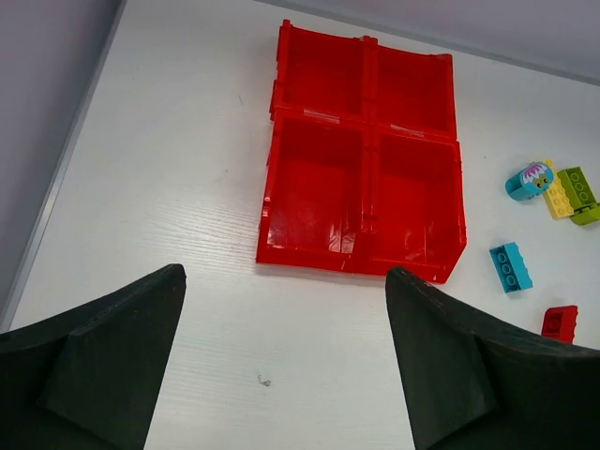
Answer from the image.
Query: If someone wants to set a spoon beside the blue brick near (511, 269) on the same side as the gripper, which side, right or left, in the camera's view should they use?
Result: Left
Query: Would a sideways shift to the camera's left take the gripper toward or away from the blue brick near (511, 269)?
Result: Away from
